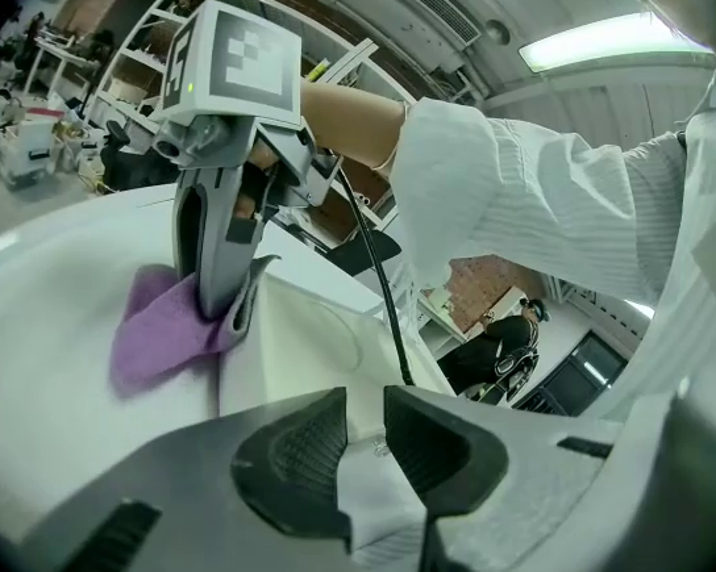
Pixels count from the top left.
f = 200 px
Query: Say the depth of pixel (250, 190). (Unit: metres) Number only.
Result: 0.11
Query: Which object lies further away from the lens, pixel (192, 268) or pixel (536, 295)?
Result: pixel (536, 295)
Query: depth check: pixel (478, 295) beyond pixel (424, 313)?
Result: yes
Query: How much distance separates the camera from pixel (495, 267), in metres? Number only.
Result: 2.77
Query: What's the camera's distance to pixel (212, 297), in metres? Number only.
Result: 0.11
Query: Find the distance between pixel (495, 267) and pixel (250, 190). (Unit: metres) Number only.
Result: 3.49
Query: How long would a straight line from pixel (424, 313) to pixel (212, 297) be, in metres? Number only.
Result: 2.21
